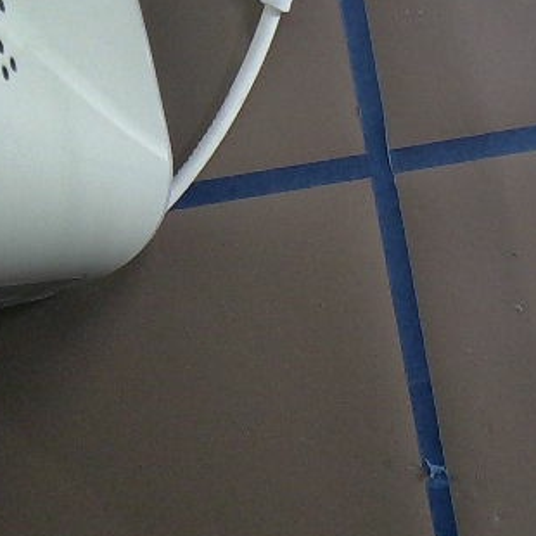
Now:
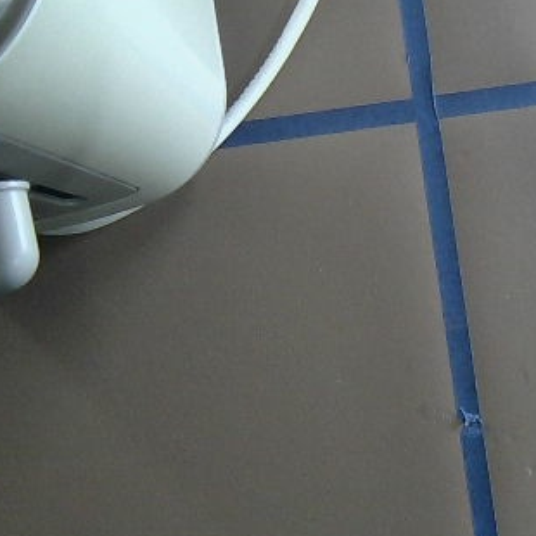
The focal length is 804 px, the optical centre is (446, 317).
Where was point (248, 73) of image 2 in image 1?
[197, 133]
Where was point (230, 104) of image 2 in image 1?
[181, 165]
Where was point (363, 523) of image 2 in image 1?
out of view
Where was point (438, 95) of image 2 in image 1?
[393, 150]
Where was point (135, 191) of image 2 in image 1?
[81, 277]
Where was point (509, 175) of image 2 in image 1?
[467, 228]
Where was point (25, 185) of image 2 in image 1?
out of view
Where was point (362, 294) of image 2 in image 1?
[323, 353]
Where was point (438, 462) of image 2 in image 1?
[405, 515]
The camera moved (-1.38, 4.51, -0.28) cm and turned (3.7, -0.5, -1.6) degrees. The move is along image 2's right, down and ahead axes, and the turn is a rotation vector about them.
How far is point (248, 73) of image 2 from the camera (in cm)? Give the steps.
In image 1: (197, 133)
Lens distortion: small
Corrected for the turn = (197, 133) rotated by (-3.7, 0.5, 1.6) degrees = (212, 181)
Parallax in y = 181 - 73 = 108 px
Pixels from centre = 181 - 317 = -136 px
Depth = (focal length * move down - pixels from centre * move ahead) / parallax = (804 * 4.51 - (-136) * (-0.28)) / 108 = (3626.04 - 38.08) / 108 = 3587.96 / 108 = 33.2 cm
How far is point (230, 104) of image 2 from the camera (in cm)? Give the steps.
In image 1: (181, 165)
Lens distortion: small
Corrected for the turn = (181, 165) rotated by (-3.7, 0.5, 1.6) degrees = (195, 211)
Parallax in y = 211 - 104 = 107 px
Pixels from centre = 211 - 317 = -106 px
Depth = (focal length * move down - pixels from centre * move ahead) / parallax = (804 * 4.51 - (-106) * (-0.28)) / 107 = (3626.04 - 29.68) / 107 = 3596.36 / 107 = 33.6 cm
